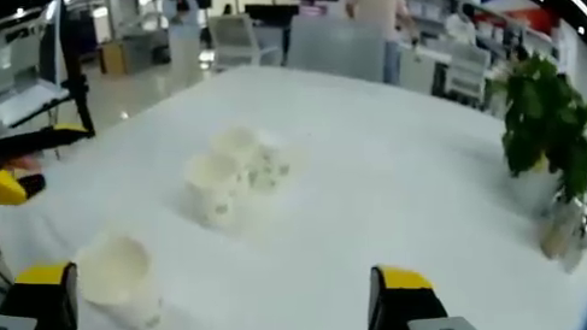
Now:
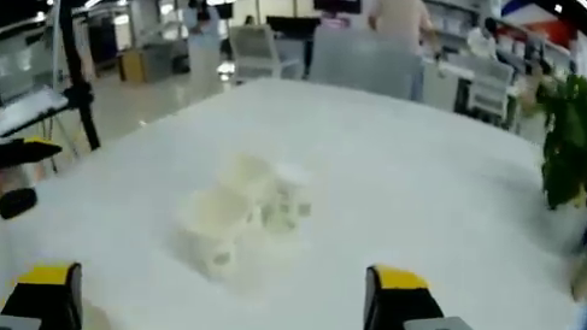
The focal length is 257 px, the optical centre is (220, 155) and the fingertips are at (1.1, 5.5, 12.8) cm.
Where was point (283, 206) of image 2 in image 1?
[267, 168]
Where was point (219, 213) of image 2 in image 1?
[217, 172]
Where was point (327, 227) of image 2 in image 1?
[304, 186]
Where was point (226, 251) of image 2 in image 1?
[224, 202]
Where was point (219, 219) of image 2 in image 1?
[217, 176]
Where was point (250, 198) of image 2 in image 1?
[239, 162]
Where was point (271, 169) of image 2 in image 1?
[256, 139]
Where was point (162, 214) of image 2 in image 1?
[163, 184]
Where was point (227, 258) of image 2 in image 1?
[225, 208]
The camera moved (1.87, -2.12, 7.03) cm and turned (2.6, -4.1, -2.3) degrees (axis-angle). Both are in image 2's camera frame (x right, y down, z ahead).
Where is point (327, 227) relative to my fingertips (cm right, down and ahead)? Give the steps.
Match in image 1: (304, 186)
Lens distortion: too large to triangulate
Estimated depth ≈ 31.5 cm
Right of the camera ≈ 14.4 cm
Down from the camera ≈ 9.6 cm
Offset = (right, down, depth) − fingertips = (14.4, 9.6, 31.5) − (1.1, 5.5, 12.8) = (13.3, 4.1, 18.7) cm
Between the fingers? no
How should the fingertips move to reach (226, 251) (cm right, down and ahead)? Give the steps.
Match in image 1: (224, 202)
Lens distortion: too large to triangulate
Estimated depth ≈ 24.2 cm
Right of the camera ≈ 0.6 cm
Down from the camera ≈ 9.5 cm
Offset = (right, down, depth) − fingertips = (0.6, 9.5, 24.2) − (1.1, 5.5, 12.8) = (-0.5, 4.0, 11.4) cm
Between the fingers? no
